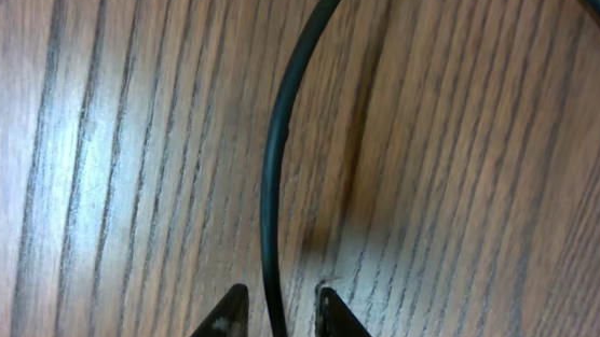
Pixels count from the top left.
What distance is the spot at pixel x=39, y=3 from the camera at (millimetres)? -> Roughly 105 mm.
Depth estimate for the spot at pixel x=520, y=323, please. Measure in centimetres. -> Roughly 12.6 cm.
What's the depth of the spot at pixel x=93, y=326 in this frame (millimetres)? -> Roughly 124 mm.
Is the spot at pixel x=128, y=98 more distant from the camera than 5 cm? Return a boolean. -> True
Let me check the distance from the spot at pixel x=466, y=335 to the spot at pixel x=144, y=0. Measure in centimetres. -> Roughly 15.7 cm.
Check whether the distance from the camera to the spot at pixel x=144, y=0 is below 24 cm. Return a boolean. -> True
